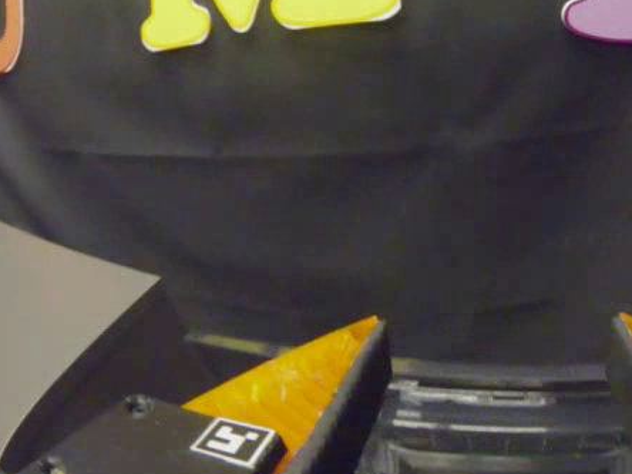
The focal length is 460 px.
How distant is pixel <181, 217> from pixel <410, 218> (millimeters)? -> My estimate is 377 millimeters.
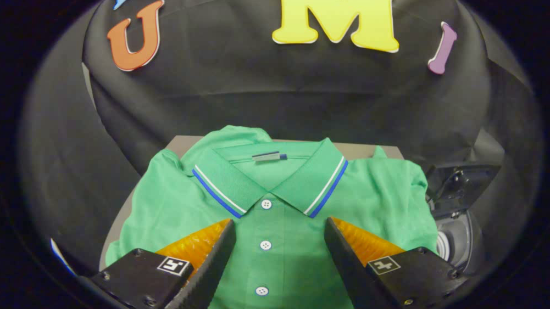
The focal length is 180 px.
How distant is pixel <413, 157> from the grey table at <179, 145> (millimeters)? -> My estimate is 1026 millimeters.
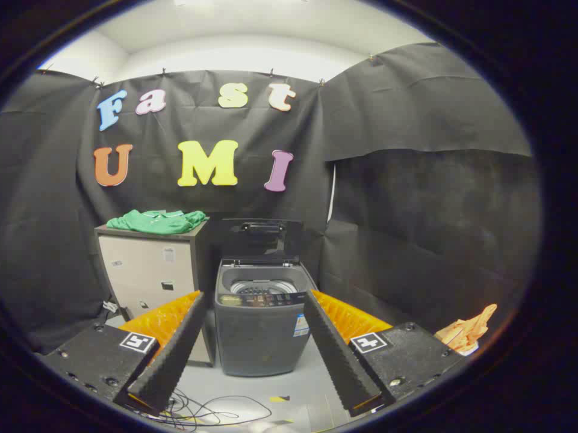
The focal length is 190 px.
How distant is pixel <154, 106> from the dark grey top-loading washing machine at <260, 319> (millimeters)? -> My estimate is 1437 millimeters.
